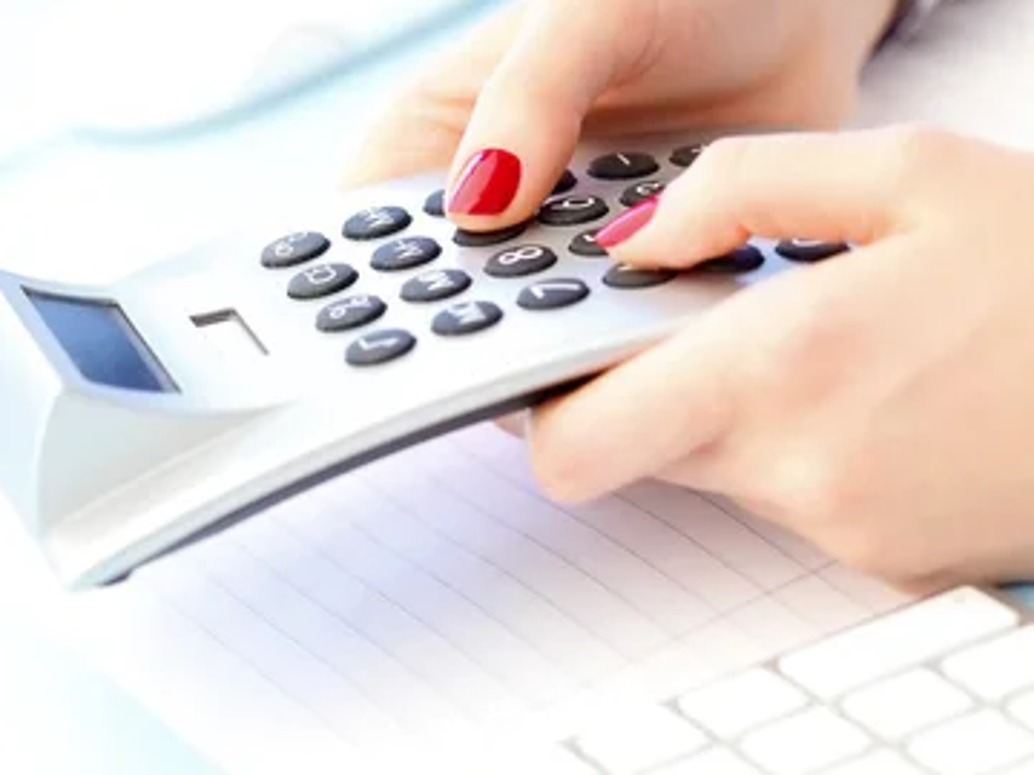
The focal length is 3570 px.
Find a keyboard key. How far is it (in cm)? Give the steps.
Position in the image: (897, 641)
Edges: (794, 678), (1003, 604)
Span in the image = √((1003 - 794)² + (678 - 604)²) = 222 px
True span ≈ 3.6 cm
Distance from the camera = focal length × true span / span in the image = 3570 × 3.6 / 222 = 57.9 cm
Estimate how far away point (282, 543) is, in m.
0.632
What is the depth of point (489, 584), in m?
0.614
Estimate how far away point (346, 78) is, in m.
0.796
